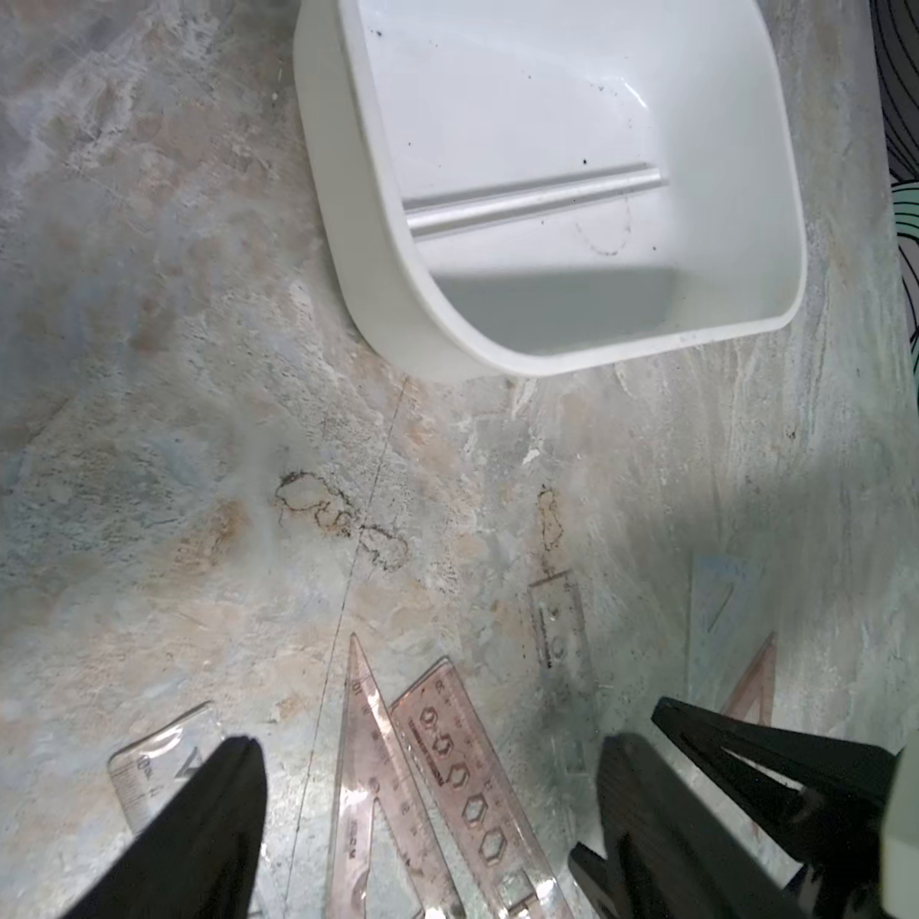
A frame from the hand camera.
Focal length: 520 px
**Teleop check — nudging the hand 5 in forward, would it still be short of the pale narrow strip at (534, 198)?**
Yep.

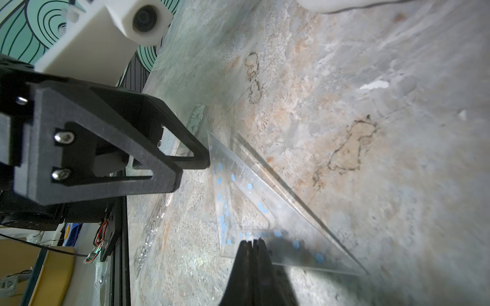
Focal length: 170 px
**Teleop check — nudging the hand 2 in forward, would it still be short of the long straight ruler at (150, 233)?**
Yep.

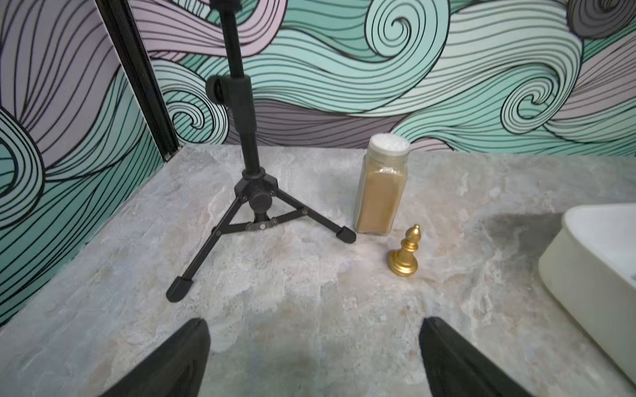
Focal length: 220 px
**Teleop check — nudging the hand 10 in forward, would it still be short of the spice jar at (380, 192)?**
Nope.

